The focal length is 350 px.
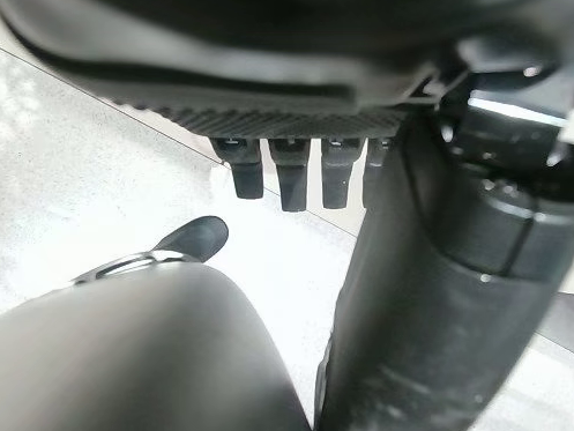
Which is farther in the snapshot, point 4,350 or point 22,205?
point 22,205

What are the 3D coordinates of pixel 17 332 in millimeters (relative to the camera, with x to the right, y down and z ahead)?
(-55, 25, 80)

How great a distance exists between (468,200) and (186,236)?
59.6cm

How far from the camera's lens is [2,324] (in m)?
0.092

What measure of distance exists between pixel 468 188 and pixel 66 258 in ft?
2.201

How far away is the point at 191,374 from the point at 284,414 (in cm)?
2.0

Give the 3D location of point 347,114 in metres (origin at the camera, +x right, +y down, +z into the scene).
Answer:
(0.012, -0.020, 0.069)

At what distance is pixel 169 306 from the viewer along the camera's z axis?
0.085 meters

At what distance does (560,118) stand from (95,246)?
66.2cm

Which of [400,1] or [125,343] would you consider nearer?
[400,1]

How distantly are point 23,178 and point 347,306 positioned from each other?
67.4cm

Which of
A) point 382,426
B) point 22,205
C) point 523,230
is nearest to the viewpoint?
point 523,230

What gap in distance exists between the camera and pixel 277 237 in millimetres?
678

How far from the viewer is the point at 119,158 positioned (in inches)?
24.67

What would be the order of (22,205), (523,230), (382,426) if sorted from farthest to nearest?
(22,205) > (382,426) > (523,230)

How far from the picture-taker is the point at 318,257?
2.276 ft

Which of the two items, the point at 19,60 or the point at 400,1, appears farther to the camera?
the point at 19,60

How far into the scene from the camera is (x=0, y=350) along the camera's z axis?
0.241 feet

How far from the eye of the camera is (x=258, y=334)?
0.312 ft

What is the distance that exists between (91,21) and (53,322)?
60 millimetres

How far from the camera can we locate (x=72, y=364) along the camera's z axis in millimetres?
66

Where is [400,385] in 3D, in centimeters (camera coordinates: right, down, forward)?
(1.9, 2.9, 5.6)

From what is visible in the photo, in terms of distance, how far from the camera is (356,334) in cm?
6.0
